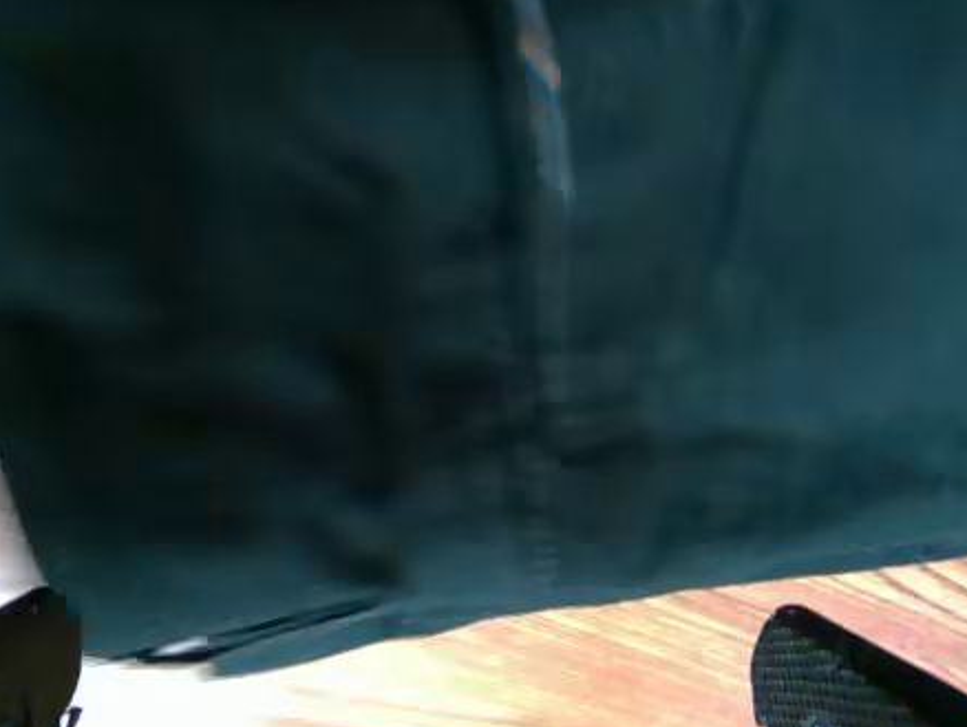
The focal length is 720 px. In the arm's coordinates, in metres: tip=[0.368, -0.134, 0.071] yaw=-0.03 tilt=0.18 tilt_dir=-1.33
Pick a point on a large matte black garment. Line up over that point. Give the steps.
Large matte black garment: pixel (515, 297)
Spot straight below the gripper: (402, 313)
Offset right in the image ≈ 0.026 m
Offset up in the image ≈ 0.004 m
Image right, in the arm's axes = (cos(yaw), sin(yaw)) = (cos(-0.03), sin(-0.03)) = (1.000, -0.030)
Image up, in the arm's axes = (-sin(yaw), cos(yaw)) = (0.030, 1.000)
Move = offset right × image right + offset up × image up = 0.026 × (1.000, -0.030) + 0.004 × (0.030, 1.000) = (0.026, 0.003) m
Goal = tip + move = (0.368, -0.134) + (0.026, 0.003) = (0.394, -0.131) m
Length of the move = √(0.026² + 0.003²) = 0.026 m
Lined up before the move (within 0.02 m)? 0.026 ≥ 0.02, so no
